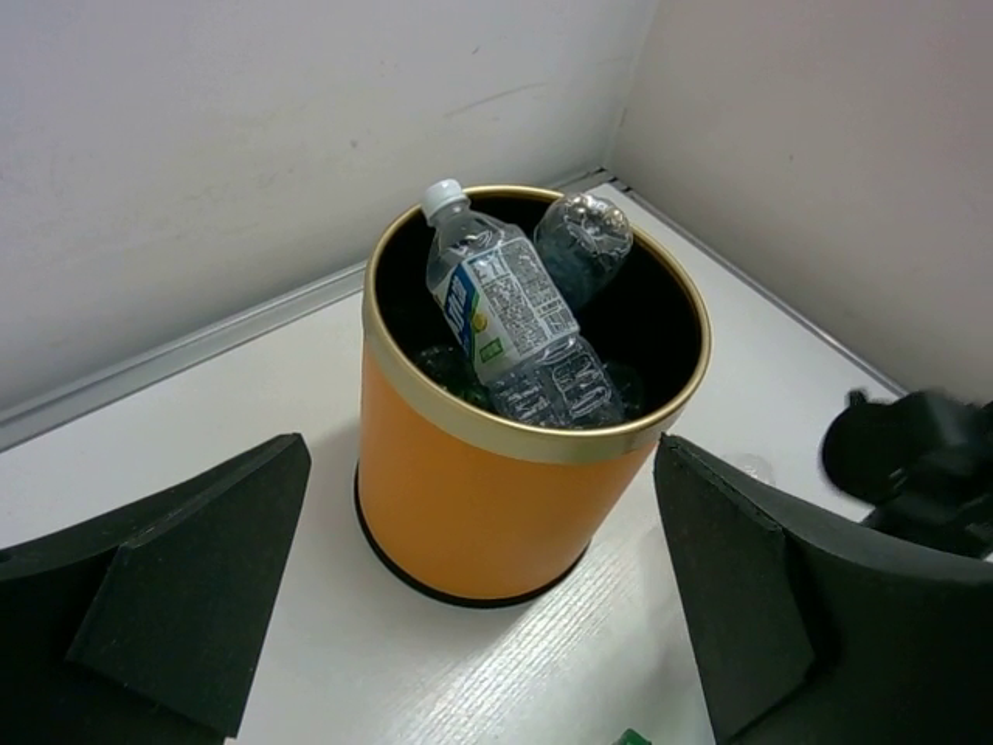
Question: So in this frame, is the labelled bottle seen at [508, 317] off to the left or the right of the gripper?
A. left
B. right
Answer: B. right

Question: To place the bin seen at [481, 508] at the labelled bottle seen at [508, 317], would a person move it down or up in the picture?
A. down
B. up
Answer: B. up

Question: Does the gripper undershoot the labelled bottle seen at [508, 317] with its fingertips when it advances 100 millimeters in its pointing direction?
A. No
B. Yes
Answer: B. Yes

